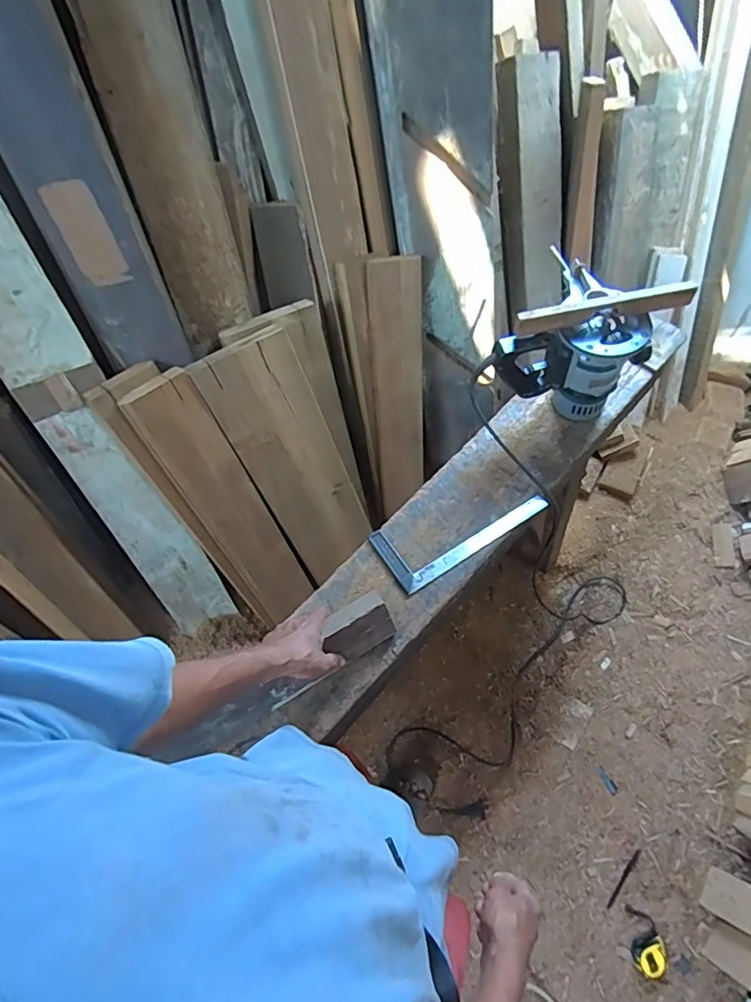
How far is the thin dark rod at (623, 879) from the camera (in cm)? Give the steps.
Endpoints: (640, 849), (606, 908)
Physical size ~ 15.9 cm
Size in the image = sqrt((640 - 606)**2 + (908 - 849)**2) = 68 px
Focal length ~ 520 px
Distance from the camera = focal length * physical size / size in the image = 520 * 15.9 / 68 = 121.6 cm
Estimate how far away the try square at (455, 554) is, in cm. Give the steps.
Endpoints: (397, 585), (538, 495)
Physical size ~ 29.5 cm
Size in the image = sqrt((538 - 397)**2 + (585 - 495)**2) = 167 px
Distance from the camera = focal length * physical size / size in the image = 520 * 29.5 / 167 = 91.9 cm
